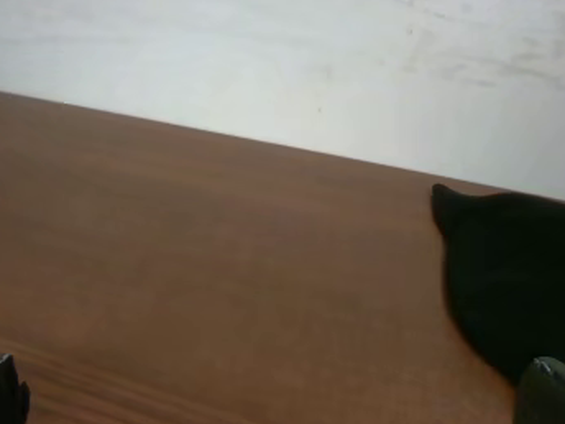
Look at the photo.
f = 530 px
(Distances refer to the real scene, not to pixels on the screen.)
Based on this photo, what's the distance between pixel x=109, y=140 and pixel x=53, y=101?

About 5.9 inches.

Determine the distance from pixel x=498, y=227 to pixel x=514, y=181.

About 5.2 inches.

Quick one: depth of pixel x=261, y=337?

About 14.1 inches.

